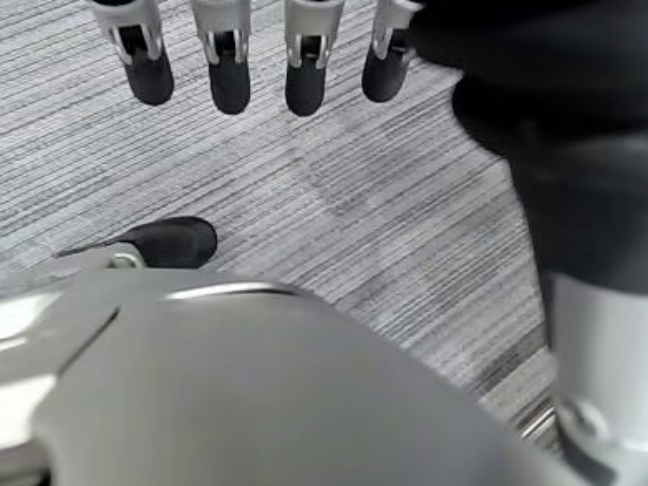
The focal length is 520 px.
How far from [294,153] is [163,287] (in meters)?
0.544

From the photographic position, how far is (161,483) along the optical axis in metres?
0.083

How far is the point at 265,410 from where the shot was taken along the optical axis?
96 millimetres

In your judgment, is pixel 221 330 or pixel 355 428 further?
pixel 221 330

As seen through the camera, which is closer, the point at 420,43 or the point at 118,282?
the point at 420,43

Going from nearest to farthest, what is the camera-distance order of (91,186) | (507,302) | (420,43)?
(420,43)
(91,186)
(507,302)

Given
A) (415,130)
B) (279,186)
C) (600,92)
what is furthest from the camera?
(415,130)

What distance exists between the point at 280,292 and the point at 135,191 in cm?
51.5

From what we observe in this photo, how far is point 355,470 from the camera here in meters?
0.084

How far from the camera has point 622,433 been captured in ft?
0.225

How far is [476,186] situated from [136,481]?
0.770m

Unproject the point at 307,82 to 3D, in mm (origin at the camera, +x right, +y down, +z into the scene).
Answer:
(-5, -46, 146)

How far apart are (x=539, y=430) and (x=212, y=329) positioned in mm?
847

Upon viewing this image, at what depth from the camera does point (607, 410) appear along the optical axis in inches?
2.65

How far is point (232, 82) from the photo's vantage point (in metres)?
0.164

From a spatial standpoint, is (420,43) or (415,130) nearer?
(420,43)

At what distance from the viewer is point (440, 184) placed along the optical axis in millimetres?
771

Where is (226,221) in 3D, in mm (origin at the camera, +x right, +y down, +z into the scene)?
(-124, -28, 651)

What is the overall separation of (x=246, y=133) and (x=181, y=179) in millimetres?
103

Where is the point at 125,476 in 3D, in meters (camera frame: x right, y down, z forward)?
(-0.032, 0.038, 0.084)

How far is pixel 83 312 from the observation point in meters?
0.142

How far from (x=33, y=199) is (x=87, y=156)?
7.5 cm

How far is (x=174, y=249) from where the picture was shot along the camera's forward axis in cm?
59.9
